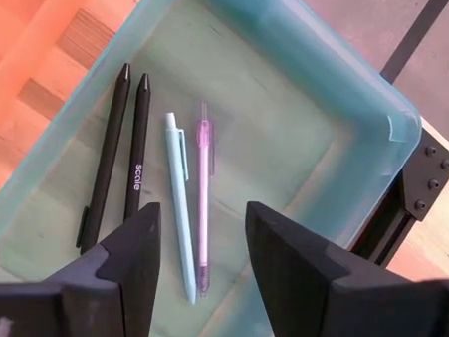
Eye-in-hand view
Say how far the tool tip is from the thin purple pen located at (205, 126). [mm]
Something like 138 mm.

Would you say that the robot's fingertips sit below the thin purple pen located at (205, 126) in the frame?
Yes.

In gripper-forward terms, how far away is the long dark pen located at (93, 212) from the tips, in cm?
Something like 10.4 cm.

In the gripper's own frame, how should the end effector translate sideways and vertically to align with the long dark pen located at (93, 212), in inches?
It's 2.8 in left and 2.3 in down in the gripper's frame.

